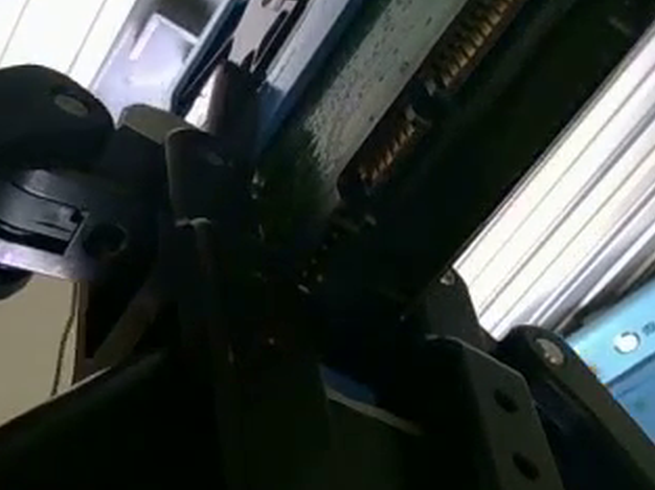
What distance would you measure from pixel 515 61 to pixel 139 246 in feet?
0.169

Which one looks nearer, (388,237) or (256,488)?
(256,488)

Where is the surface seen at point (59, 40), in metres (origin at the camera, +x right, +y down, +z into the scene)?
(-0.164, -0.124, 0.485)

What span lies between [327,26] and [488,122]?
3.5 cm

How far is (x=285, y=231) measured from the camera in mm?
112

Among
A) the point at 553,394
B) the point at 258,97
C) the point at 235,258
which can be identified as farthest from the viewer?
the point at 258,97

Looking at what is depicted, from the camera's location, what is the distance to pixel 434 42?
9.9 centimetres

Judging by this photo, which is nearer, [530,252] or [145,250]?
[145,250]

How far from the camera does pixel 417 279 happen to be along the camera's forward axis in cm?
10.8

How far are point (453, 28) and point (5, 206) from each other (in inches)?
2.26

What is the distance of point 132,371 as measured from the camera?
0.081 meters

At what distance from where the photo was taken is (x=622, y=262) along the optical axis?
607mm

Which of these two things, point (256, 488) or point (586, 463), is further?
point (586, 463)

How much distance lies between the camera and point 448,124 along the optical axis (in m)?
0.099

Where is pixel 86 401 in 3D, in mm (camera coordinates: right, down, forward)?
(-22, 14, 75)

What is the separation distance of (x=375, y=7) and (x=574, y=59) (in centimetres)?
3.2

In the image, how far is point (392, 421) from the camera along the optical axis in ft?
0.312

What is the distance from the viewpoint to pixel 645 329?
0.594 metres

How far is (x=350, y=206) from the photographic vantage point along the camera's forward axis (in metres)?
0.104

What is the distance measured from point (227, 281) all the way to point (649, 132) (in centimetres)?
52.1

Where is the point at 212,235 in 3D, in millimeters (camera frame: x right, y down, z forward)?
(-13, -1, 93)

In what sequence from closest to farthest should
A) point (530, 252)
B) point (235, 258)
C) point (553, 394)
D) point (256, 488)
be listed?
point (256, 488) → point (235, 258) → point (553, 394) → point (530, 252)
